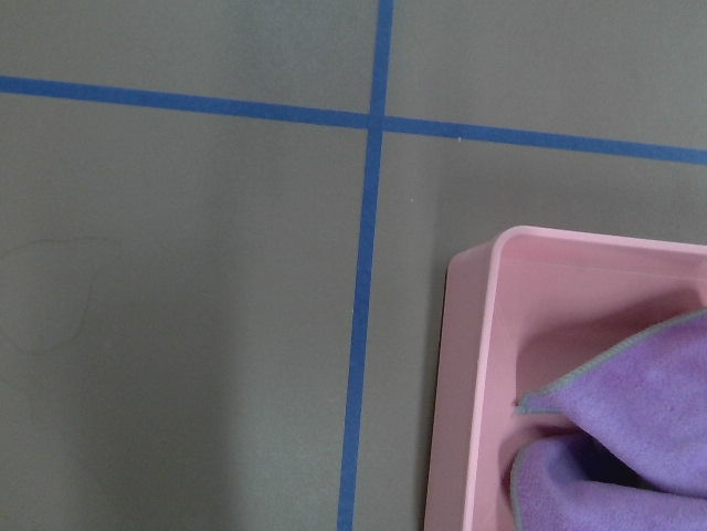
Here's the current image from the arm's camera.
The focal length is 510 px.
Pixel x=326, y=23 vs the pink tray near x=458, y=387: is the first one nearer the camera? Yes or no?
no

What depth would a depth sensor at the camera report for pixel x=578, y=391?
Pixel x=578, y=391 sits about 30 centimetres away.

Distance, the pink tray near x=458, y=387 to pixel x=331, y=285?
Straight line: 11 centimetres.

